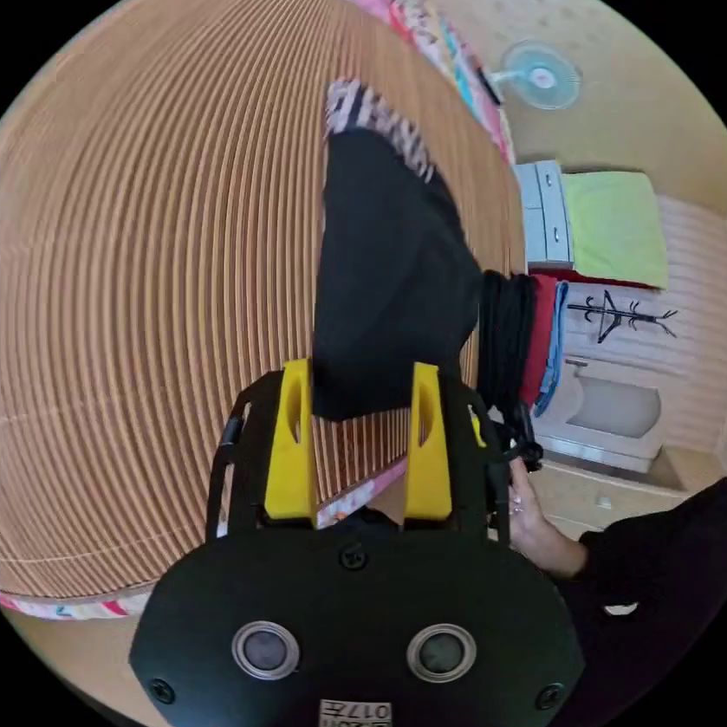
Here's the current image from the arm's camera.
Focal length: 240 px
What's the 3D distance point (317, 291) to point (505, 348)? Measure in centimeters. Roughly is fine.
58
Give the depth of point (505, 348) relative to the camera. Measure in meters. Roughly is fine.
0.61
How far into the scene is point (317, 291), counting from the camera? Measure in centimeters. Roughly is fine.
22
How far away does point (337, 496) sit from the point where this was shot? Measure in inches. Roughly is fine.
11
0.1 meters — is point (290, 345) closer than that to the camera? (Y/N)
N
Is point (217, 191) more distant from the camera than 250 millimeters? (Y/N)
N
